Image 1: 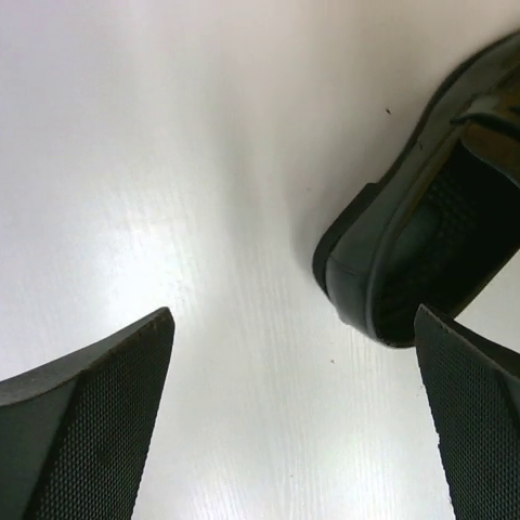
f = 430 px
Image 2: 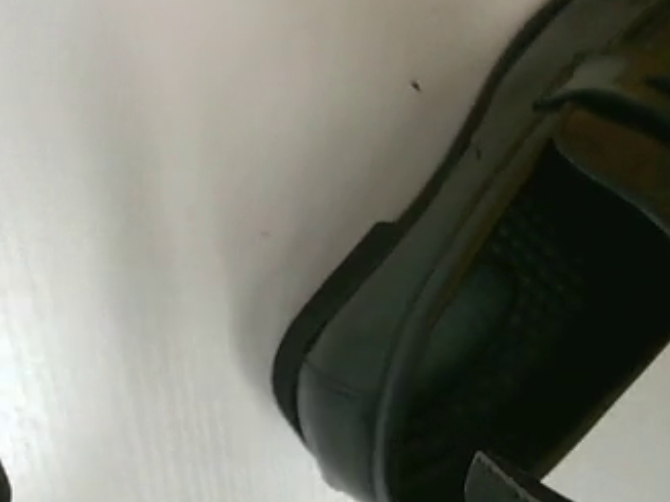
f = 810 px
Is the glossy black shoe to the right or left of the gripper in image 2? Right
